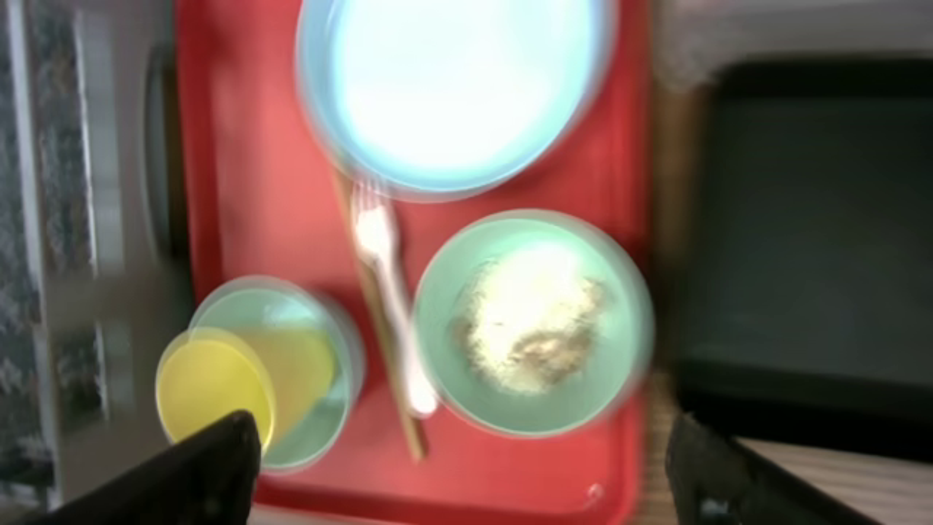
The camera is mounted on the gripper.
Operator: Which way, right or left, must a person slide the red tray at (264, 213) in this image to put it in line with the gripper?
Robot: Right.
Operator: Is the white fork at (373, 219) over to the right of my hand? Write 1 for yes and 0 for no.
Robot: 0
